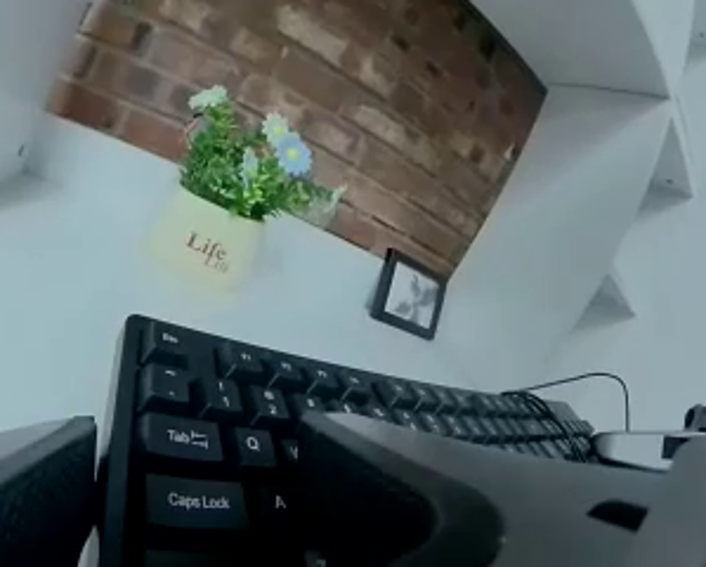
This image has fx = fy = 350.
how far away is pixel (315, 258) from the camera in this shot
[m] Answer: About 0.533 metres
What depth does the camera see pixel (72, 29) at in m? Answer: About 0.229 metres
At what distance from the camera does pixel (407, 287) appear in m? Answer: About 0.625 metres
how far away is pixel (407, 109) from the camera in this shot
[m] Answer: About 0.585 metres
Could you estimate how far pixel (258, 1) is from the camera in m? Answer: About 0.391 metres
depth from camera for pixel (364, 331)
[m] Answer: About 0.509 metres
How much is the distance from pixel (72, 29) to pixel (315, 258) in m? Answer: About 0.437 metres
